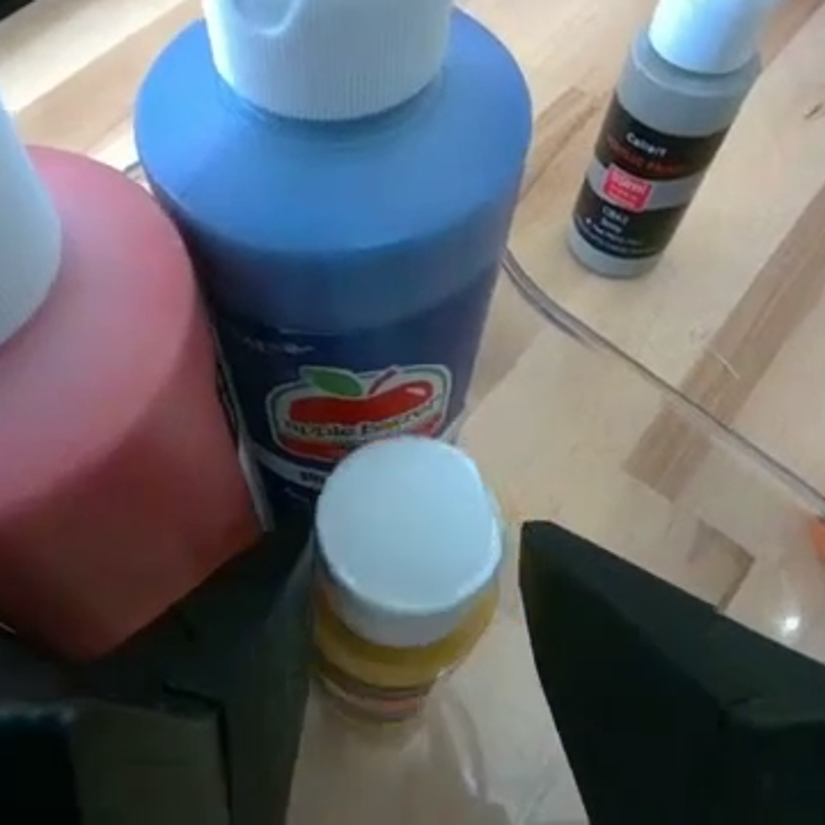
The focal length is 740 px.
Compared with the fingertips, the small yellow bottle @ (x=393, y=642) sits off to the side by 0.004 metres left.
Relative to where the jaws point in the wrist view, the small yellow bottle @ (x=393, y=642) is 0.011 metres down.
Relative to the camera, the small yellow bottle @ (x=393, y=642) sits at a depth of 0.105 metres.
